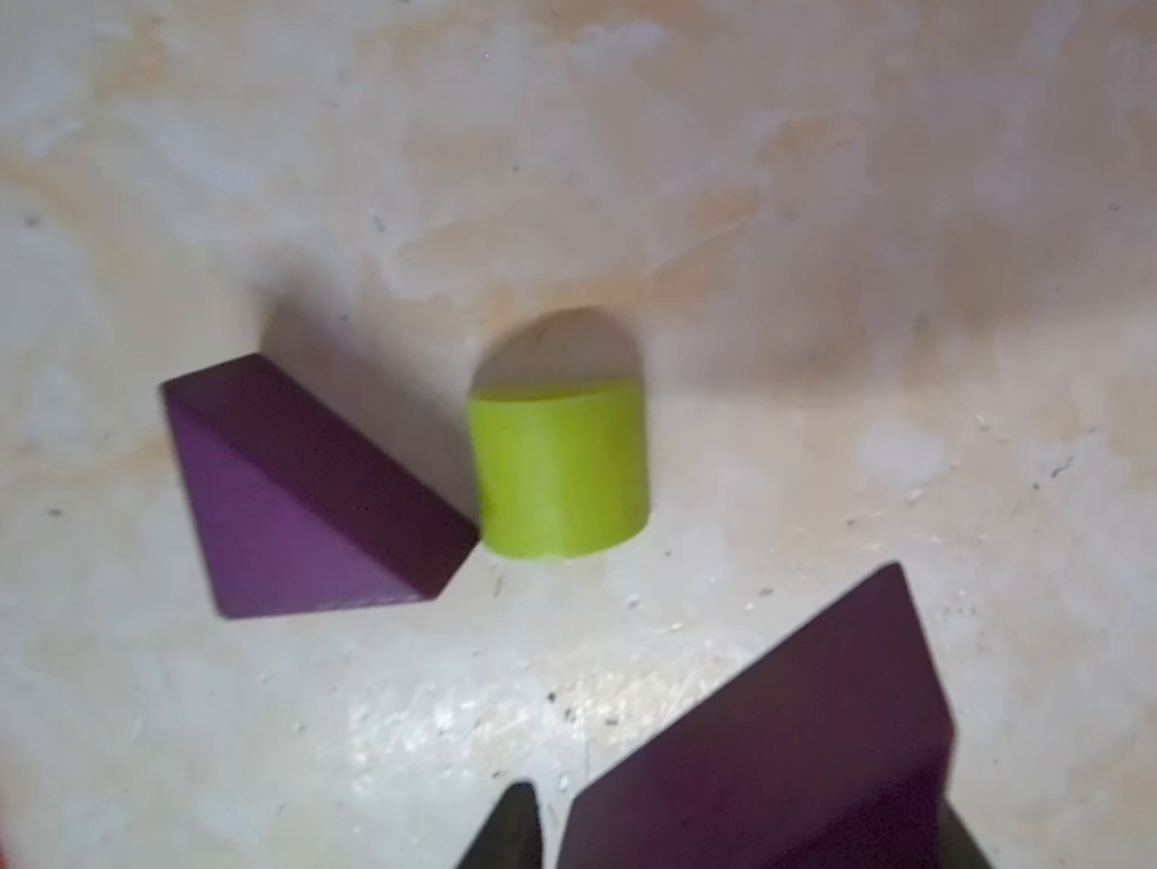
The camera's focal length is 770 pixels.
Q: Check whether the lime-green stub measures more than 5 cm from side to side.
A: No
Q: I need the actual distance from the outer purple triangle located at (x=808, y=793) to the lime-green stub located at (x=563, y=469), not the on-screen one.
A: That's roughly 7.8 cm.
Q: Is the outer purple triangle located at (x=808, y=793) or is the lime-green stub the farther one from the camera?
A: The lime-green stub is the farther one.
